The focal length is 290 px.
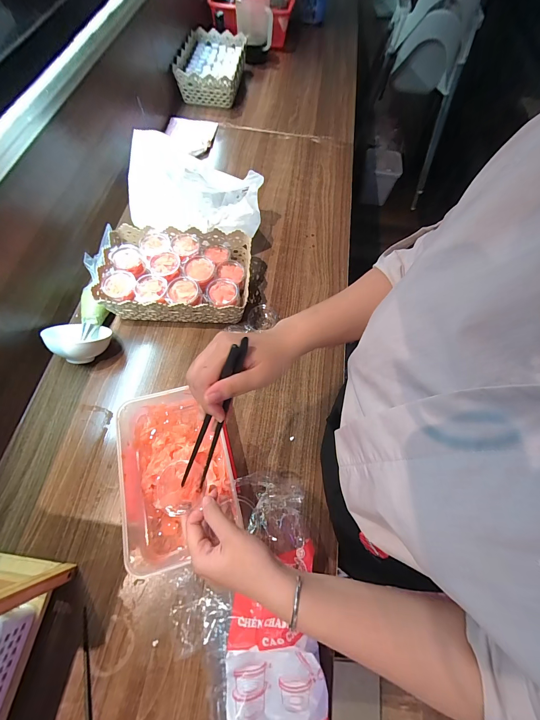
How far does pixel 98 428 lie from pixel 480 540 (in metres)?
0.57

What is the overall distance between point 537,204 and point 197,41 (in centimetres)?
124.9

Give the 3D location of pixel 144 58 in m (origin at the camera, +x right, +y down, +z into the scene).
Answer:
(-0.327, -0.788, 0.755)

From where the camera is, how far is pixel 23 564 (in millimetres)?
429

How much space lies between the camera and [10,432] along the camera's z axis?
51.8cm

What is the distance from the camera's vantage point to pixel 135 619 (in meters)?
0.43

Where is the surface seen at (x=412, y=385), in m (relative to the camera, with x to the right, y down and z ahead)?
(0.106, 0.019, 0.214)

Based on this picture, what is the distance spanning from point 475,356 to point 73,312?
0.71 m

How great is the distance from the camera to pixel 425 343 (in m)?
0.21

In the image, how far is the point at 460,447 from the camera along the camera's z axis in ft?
0.59

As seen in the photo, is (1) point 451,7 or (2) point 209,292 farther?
(1) point 451,7

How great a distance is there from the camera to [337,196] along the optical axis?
82.6cm

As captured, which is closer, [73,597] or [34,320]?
[73,597]

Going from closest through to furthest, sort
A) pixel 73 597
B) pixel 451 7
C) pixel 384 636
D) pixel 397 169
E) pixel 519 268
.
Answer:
1. pixel 519 268
2. pixel 384 636
3. pixel 73 597
4. pixel 451 7
5. pixel 397 169

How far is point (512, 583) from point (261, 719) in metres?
0.39

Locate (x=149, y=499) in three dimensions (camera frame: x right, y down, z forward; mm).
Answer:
(-196, 227, 471)

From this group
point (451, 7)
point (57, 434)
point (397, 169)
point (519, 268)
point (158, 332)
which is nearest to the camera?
point (519, 268)

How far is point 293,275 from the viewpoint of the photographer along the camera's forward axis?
27.39 inches

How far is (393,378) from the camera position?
0.23m

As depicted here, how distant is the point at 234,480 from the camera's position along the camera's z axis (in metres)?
0.43

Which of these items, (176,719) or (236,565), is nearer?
(236,565)

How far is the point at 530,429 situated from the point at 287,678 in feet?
1.41

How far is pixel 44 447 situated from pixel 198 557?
391 mm
